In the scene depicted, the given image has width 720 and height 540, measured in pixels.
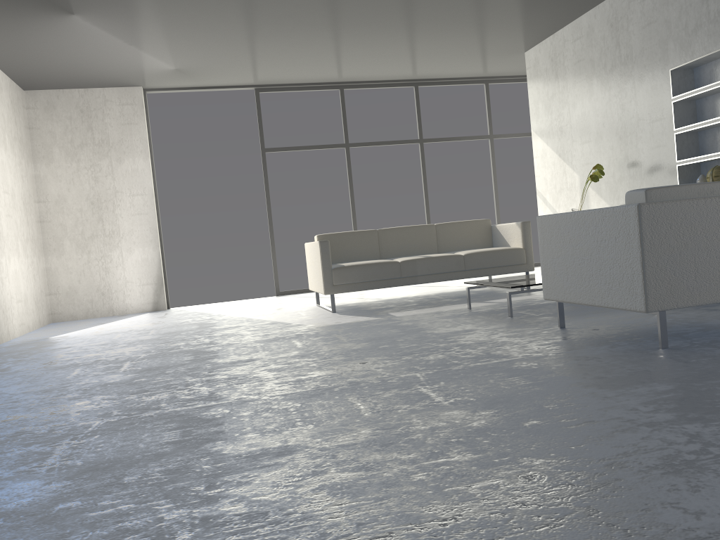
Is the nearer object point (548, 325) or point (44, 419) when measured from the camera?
point (44, 419)

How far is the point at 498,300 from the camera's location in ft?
15.7

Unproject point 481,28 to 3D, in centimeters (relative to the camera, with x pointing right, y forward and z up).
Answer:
(118, 605, 234)

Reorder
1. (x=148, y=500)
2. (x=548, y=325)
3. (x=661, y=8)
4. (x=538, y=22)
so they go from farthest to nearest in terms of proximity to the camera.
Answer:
(x=538, y=22) → (x=661, y=8) → (x=548, y=325) → (x=148, y=500)

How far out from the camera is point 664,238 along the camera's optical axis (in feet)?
8.17

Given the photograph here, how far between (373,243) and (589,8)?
2966 mm

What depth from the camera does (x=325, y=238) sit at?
562cm

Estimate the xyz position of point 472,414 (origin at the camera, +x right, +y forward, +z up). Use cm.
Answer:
(34, 187, -43)

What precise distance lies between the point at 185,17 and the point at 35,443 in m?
4.03

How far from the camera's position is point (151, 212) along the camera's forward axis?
6960 millimetres

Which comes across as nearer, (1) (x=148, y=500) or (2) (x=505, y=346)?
(1) (x=148, y=500)

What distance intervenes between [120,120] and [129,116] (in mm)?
108

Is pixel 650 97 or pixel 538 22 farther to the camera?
pixel 538 22

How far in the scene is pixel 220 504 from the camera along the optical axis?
138 cm

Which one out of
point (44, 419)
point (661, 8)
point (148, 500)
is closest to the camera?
point (148, 500)

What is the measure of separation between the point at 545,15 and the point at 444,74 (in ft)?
6.39

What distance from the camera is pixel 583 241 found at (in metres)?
2.84

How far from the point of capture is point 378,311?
482cm

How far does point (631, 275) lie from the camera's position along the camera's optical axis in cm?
255

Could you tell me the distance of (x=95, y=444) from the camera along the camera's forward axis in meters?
1.95

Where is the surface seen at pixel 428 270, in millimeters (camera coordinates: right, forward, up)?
(572, 5207, -3)

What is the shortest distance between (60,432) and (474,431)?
1.41 metres

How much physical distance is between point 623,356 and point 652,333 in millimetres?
509
